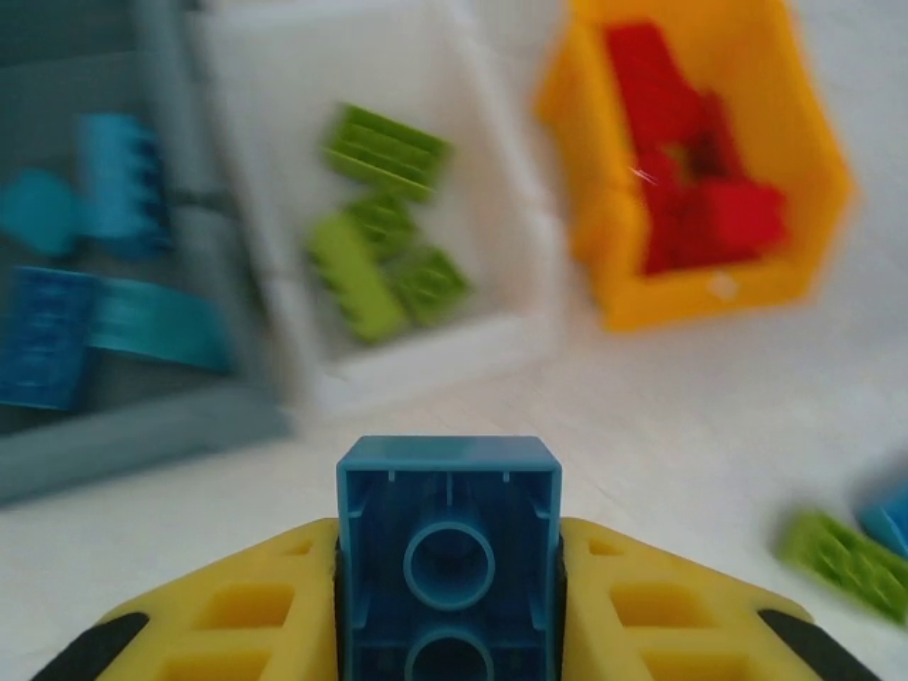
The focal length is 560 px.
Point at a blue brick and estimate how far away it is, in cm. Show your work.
Position in the image: (449, 518)
Edges: (344, 558), (555, 558)
Size in the image = 555 − 344 = 211 px
Real size ≈ 2.9 cm
Distance = focal length × real size ÷ size in the image = 560 × 2.9 ÷ 211 = 7.7 cm
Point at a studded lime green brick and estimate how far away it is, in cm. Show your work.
Position in the image: (820, 546)
Edges: (839, 588), (867, 538)
Size in the image = √((867 − 839)² + (588 − 538)²) = 57 px
Real size ≈ 3.0 cm
Distance = focal length × real size ÷ size in the image = 560 × 3.0 ÷ 57 = 29.5 cm
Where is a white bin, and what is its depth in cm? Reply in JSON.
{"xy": [407, 60], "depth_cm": 29.1}
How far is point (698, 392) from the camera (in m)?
0.312
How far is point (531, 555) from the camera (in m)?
0.081
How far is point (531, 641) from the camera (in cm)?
7.7
